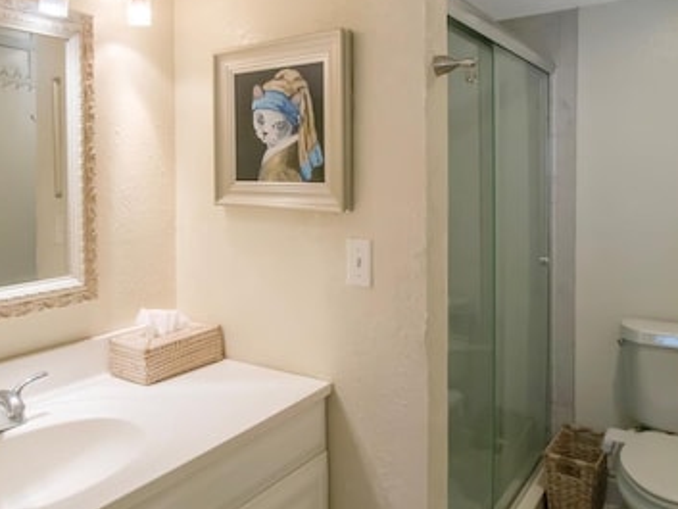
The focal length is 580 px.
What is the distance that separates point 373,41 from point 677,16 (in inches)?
67.5

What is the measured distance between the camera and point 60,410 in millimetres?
1388

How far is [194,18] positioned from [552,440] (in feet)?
7.77

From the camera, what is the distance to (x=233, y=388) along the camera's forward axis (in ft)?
5.01

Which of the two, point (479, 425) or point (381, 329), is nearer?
point (381, 329)

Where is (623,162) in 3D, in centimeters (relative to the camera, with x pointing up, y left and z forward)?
(41, -121, 261)

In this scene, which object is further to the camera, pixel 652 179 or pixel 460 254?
pixel 652 179

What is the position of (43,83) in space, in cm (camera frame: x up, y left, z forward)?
(45, 78, 143)

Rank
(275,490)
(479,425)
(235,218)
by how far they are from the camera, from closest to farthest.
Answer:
(275,490)
(235,218)
(479,425)

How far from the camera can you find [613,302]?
2701 millimetres

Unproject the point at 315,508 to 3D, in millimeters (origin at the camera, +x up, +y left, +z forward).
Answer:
(-645, 68, 1573)

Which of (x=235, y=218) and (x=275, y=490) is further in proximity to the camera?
(x=235, y=218)

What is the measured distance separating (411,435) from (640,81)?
1.92 m

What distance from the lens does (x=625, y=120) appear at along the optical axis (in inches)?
102

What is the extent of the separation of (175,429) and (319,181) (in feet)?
2.21

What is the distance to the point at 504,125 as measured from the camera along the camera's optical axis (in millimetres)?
2264

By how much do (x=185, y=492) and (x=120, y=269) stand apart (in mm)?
732

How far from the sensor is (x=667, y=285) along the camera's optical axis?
2586mm

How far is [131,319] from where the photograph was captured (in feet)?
5.66

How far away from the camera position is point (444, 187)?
1456 mm

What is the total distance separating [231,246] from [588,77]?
6.08 feet

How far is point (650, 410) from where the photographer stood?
2.49m

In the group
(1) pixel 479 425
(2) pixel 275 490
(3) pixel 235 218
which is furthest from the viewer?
(1) pixel 479 425
